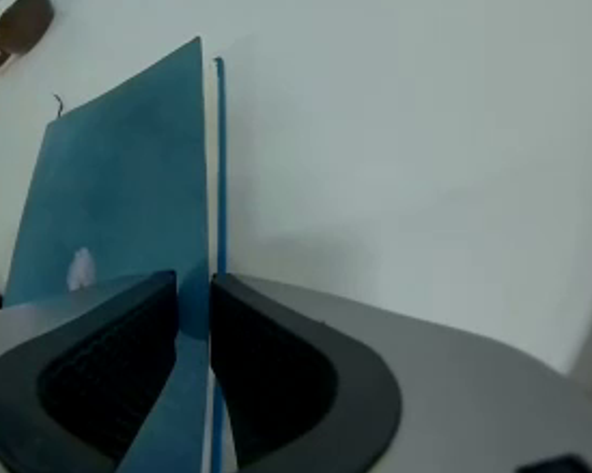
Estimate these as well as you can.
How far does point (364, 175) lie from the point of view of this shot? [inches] Point (364, 175) sits about 4.2in away.
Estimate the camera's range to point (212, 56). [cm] Depth: 14.1cm.
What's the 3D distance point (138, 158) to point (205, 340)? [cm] approx 8.3cm
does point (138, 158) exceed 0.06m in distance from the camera yes
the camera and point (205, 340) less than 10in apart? yes
